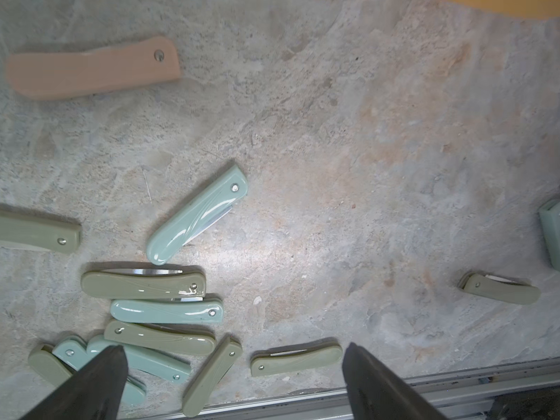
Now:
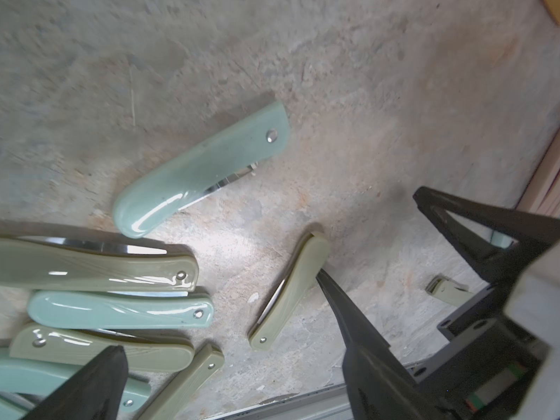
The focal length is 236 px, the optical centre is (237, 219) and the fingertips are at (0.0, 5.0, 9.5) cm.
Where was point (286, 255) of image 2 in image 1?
[277, 265]
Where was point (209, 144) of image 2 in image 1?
[194, 202]
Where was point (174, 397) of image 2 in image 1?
[207, 377]
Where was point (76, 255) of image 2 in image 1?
[130, 278]
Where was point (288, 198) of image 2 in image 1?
[265, 223]
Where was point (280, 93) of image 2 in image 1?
[238, 157]
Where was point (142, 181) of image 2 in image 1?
[159, 230]
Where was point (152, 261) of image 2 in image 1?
[173, 278]
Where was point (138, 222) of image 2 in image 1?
[159, 254]
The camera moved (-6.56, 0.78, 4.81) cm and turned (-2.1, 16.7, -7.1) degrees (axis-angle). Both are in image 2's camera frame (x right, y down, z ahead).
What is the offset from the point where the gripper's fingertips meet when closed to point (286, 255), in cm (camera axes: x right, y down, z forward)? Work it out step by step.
Match in image 1: (277, 265)
Lens distortion: small
Without the rotation = (277, 265) rotated by (2.1, -16.7, 7.1) degrees = (202, 256)
Shift in x = 202 - 286 = -84 px
Pixels from centre = 202 - 237 = -35 px
Depth = (focal length * move right - pixels from centre * move ahead) / shift = (236 * (-6.56) - (-35) * 4.81) / (-84) = (-1548.16 - (-168.35)) / (-84) = -1379.81 / (-84) = 16.4 cm
Right of the camera: about 3.4 cm
Down from the camera: about 2.3 cm
Offset = (right, down, depth) - fingertips = (3.4, 2.3, 16.4) - (0.0, 5.0, 9.5) = (3.4, -2.7, 6.9) cm
If I closed now, would that point be between the fingertips? no
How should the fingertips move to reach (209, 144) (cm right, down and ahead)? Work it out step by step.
Match in image 1: (194, 202)
Lens distortion: small
Without the rotation = (194, 202) rotated by (2.1, -16.7, 7.1) degrees = (120, 181)
Shift in x = 120 - 209 = -89 px
Pixels from centre = 120 - 237 = -117 px
Depth = (focal length * move right - pixels from centre * move ahead) / shift = (236 * (-6.56) - (-117) * 4.81) / (-89) = (-1548.16 - (-562.77)) / (-89) = -985.39 / (-89) = 11.1 cm
Right of the camera: about -1.3 cm
Down from the camera: about -3.3 cm
Offset = (right, down, depth) - fingertips = (-1.3, -3.3, 11.1) - (0.0, 5.0, 9.5) = (-1.3, -8.3, 1.6) cm
If I closed now, would that point be between the fingertips? no
